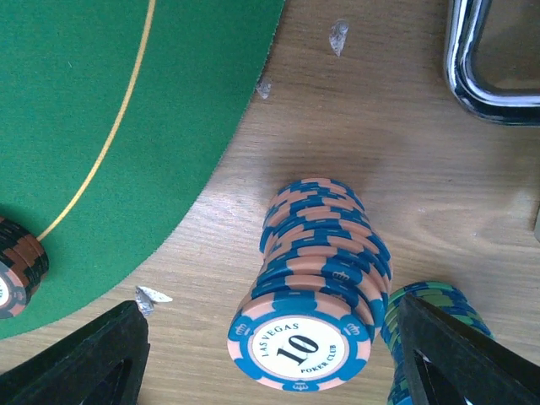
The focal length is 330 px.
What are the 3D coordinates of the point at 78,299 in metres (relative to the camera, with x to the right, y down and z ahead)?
(-0.092, 0.045, 0.156)

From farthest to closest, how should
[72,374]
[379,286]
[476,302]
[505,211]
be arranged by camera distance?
1. [476,302]
2. [505,211]
3. [379,286]
4. [72,374]

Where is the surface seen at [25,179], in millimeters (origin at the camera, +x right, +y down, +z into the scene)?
(-95, -9, 126)

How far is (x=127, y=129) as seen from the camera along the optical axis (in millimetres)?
115

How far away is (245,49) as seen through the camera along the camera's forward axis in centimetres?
10.0

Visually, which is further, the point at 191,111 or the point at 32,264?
the point at 32,264

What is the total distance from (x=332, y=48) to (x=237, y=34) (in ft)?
0.096

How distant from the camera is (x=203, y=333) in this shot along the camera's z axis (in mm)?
165

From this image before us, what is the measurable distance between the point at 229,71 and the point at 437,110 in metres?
0.069

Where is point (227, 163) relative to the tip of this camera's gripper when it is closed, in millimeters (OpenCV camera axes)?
(-17, -48, 25)

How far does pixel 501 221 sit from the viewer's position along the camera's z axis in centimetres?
12.5

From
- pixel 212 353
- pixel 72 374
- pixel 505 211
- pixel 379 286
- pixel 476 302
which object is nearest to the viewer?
pixel 72 374

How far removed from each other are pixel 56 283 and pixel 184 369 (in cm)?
8.0

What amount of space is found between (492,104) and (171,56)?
9.5cm

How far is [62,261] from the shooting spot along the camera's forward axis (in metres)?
0.145

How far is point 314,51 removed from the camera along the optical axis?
0.331 ft

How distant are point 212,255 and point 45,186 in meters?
0.070

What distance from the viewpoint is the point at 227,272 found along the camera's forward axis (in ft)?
0.476

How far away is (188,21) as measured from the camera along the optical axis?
3.85 inches

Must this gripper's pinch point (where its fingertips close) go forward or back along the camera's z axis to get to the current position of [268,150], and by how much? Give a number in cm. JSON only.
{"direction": "forward", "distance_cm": 2.2}

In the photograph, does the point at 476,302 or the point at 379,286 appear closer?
the point at 379,286

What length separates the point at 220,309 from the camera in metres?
0.156

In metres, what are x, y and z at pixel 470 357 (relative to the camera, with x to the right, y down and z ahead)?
(0.038, 0.029, 0.062)

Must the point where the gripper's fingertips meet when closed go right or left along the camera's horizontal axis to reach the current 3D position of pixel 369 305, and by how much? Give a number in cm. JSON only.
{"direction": "right", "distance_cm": 2.6}

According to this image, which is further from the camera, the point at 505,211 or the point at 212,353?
the point at 212,353

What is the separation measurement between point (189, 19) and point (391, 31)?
0.197 feet

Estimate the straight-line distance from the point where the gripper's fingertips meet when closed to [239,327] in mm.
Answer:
12
